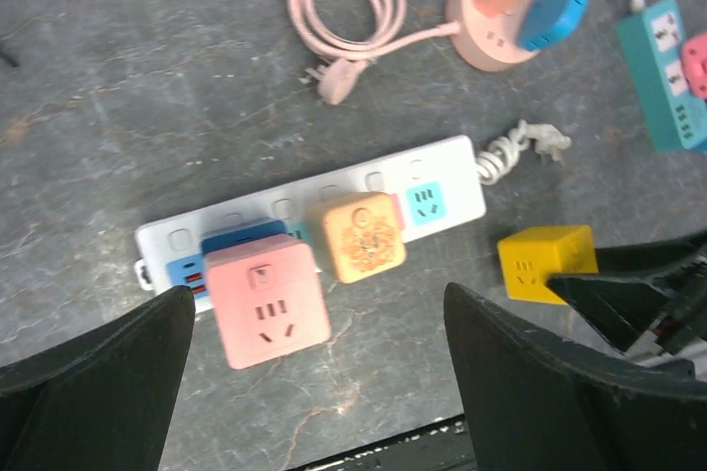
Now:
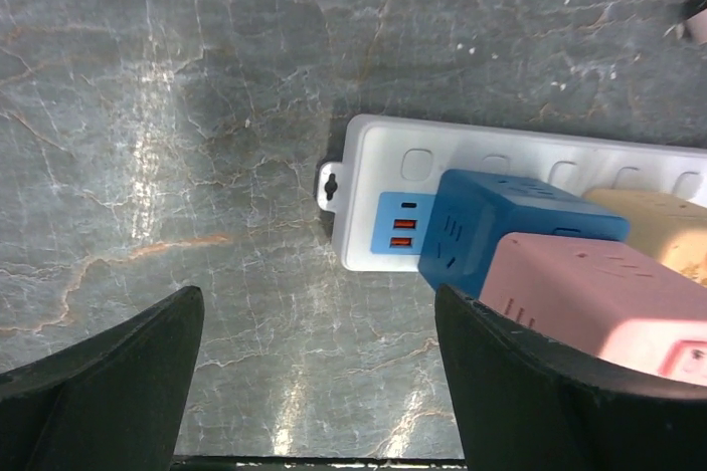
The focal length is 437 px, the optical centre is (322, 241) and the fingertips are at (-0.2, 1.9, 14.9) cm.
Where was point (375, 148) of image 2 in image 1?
[146, 241]
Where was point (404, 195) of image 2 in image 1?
[181, 260]
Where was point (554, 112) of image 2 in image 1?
[275, 173]
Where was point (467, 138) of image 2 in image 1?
[204, 212]
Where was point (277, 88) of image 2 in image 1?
[87, 231]
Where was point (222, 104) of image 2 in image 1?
[57, 252]
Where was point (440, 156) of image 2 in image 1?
[193, 228]
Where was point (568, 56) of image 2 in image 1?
[263, 141]
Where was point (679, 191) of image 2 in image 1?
[371, 186]
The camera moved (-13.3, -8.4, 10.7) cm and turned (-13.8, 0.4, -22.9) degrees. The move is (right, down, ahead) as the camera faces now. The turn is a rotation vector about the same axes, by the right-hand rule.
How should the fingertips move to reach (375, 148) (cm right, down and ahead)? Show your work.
In image 1: (146, 241)
Lens distortion: small
With the camera's turn undone = (146, 241) rotated by (13.8, -0.4, 22.9) degrees = (170, 62)
Parallax in x = 170 - 375 = -205 px
Pixels from centre = 170 - 322 = -152 px
Depth = (focal length × move right - pixels from centre × move ahead) / parallax = (437 × (-13.3) - (-152) × 10.7) / (-205) = (-5812.1 - (-1626.4)) / (-205) = -4185.7 / (-205) = 20.4 cm
Right of the camera = (x - centre x) × depth / focal length = (375 - 322) × 20.4 / 437 = 2.5 cm
Down from the camera = (y - centre y) × depth / focal length = (148 - 241) × 20.4 / 437 = -4.3 cm
Offset = (right, down, depth) - fingertips = (2.5, -4.3, 20.4) - (-0.2, 1.9, 14.9) = (2.7, -6.2, 5.5) cm
Would closing now pinch that exact spot? no
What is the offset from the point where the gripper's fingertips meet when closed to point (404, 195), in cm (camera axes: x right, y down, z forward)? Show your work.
In image 1: (181, 260)
Lens distortion: small
With the camera's turn undone = (181, 260) rotated by (13.8, -0.4, 22.9) degrees = (198, 96)
Parallax in x = 198 - 404 = -206 px
Pixels from centre = 198 - 322 = -124 px
Depth = (focal length × move right - pixels from centre × move ahead) / parallax = (437 × (-13.3) - (-124) × 10.7) / (-206) = (-5812.1 - (-1326.8)) / (-206) = -4485.3 / (-206) = 21.8 cm
Right of the camera = (x - centre x) × depth / focal length = (404 - 322) × 21.8 / 437 = 4.1 cm
Down from the camera = (y - centre y) × depth / focal length = (195 - 241) × 21.8 / 437 = -2.3 cm
Offset = (right, down, depth) - fingertips = (4.1, -2.3, 21.8) - (-0.2, 1.9, 14.9) = (4.3, -4.2, 6.9) cm
Would closing now pinch that exact spot? no
